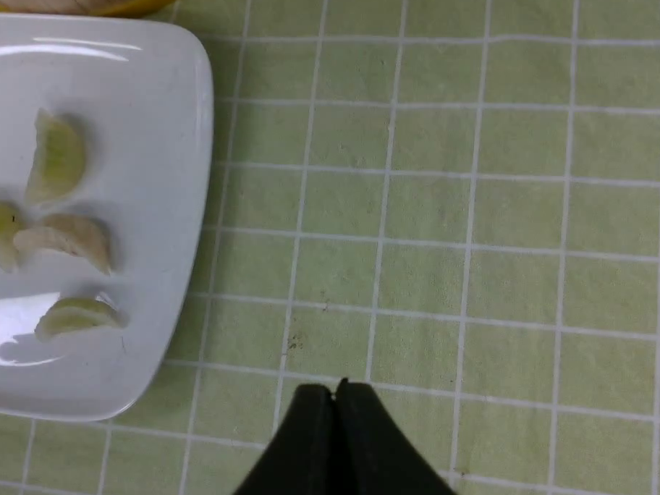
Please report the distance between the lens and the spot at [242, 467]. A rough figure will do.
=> approx. 352 millimeters
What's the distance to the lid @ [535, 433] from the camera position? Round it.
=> I don't see any lid in this image.
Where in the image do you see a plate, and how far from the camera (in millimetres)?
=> [144, 84], 399 millimeters
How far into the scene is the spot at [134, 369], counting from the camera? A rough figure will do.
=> approx. 363 millimeters
